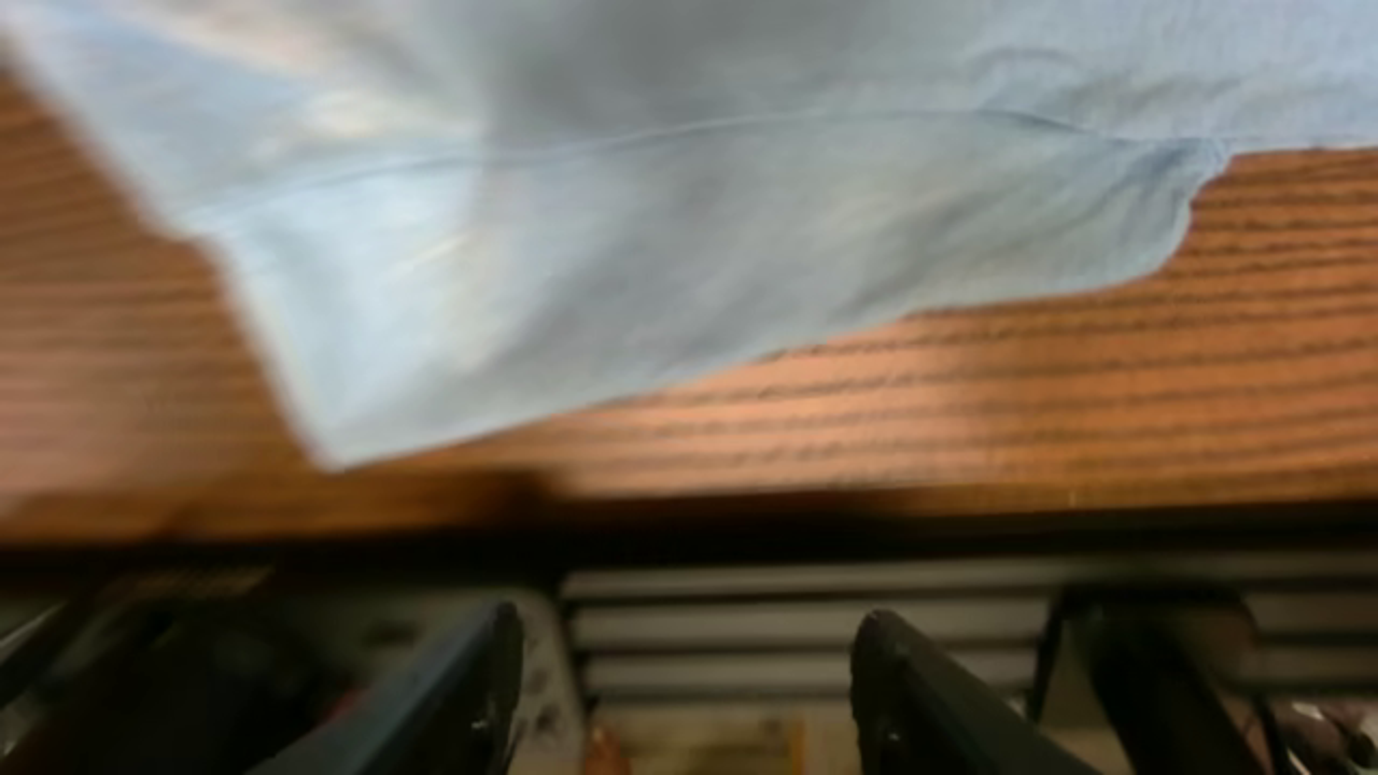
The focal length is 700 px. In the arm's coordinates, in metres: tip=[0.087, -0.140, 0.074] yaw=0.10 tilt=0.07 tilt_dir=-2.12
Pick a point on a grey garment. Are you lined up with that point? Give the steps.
Grey garment: at (539, 203)
Where the gripper would land: (704, 360)
Gap right in the image ≈ -0.037 m
Gap up in the image ≈ 0.037 m
Image right, in the arm's axes = (cos(yaw), sin(yaw)) = (cos(0.10), sin(0.10)) = (0.995, 0.100)
Image up, in the arm's axes = (-sin(yaw), cos(yaw)) = (-0.100, 0.995)
Move = gap right × image right + gap up × image up = -0.037 × (0.995, 0.100) + 0.037 × (-0.100, 0.995) = (-0.041, 0.033) m
Goal = tip + move = (0.087, -0.140) + (-0.041, 0.033) = (0.046, -0.107) m
Distance to move = √((-0.041)² + 0.033²) = 0.053 m
Lined up (within 0.02 m)? 0.053 ≥ 0.02, so no
